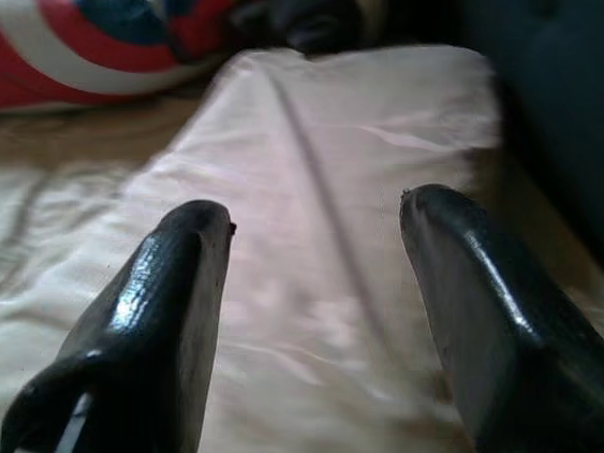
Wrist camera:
Question: Depth to pixel (319, 225), please. Use centimetres.
Answer: 34.3

Question: Compare the depth of pixel (281, 140) and pixel (19, 64). Which is farther?
Answer: pixel (19, 64)

Question: Range to pixel (299, 443) (centimetres)?
Answer: 22.8

Question: Can you tell me whether pixel (5, 365) or pixel (312, 3) is closer to the camera?
Answer: pixel (5, 365)

Question: camera to pixel (9, 227) distance pls
Use centimetres.
Answer: 55.9

